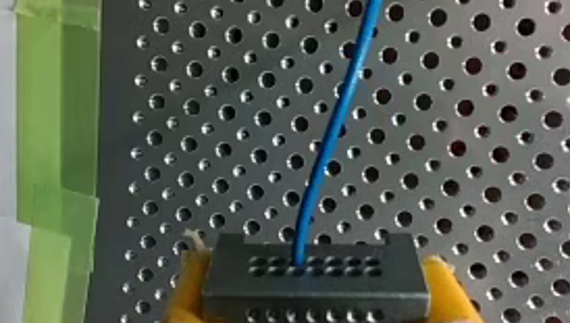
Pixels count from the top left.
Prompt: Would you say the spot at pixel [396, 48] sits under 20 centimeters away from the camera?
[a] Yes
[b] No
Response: b

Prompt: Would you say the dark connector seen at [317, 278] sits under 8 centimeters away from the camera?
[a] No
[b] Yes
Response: a

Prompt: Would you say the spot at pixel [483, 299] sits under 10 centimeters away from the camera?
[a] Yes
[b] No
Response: b

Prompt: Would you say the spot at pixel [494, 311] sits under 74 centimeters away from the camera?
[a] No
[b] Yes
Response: b

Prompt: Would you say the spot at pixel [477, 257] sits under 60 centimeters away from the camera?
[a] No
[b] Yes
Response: b

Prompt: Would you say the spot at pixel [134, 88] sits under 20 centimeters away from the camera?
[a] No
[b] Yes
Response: a

